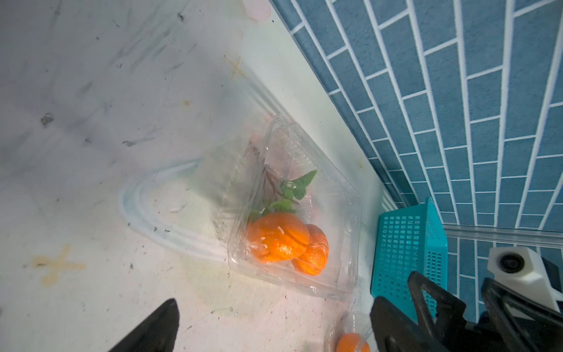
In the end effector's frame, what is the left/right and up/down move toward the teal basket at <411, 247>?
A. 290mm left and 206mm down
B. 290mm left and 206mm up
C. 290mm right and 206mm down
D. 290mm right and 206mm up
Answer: C
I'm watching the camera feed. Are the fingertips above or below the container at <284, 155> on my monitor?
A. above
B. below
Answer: B
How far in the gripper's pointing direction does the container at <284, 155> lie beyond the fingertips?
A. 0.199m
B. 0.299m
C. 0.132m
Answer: A
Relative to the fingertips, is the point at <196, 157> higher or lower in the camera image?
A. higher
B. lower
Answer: A
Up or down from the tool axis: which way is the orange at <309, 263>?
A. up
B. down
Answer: B
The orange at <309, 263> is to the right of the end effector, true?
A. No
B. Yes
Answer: B
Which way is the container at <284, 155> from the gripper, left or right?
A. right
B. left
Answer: A
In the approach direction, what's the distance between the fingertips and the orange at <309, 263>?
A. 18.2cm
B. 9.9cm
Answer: B
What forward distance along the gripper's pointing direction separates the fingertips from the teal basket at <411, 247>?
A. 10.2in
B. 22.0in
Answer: A
